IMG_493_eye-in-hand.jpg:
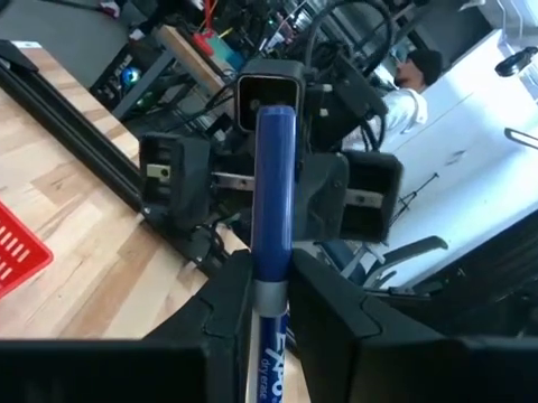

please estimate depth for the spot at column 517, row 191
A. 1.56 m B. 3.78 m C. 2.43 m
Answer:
B
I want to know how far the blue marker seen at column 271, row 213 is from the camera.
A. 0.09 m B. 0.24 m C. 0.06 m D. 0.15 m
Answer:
A
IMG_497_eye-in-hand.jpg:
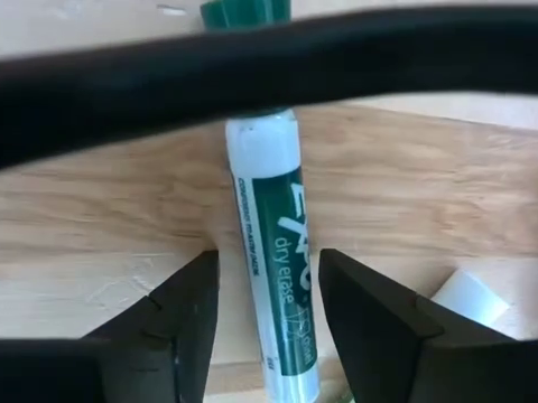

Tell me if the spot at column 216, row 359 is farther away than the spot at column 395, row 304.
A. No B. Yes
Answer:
B
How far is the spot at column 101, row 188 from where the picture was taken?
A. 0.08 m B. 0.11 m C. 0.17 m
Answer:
A
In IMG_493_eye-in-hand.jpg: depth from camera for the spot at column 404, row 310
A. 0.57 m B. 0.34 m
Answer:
A
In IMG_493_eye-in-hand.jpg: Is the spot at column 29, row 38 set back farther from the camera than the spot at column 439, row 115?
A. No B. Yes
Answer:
A
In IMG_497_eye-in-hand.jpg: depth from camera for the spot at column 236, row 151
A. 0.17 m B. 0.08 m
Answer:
B
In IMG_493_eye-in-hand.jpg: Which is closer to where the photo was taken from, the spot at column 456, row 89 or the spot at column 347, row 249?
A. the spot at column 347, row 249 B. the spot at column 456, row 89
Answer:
A
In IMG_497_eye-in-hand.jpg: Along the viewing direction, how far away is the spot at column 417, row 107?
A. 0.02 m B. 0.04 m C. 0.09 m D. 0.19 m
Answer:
C
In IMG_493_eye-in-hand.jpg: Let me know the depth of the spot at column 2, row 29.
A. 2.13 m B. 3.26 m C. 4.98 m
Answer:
A
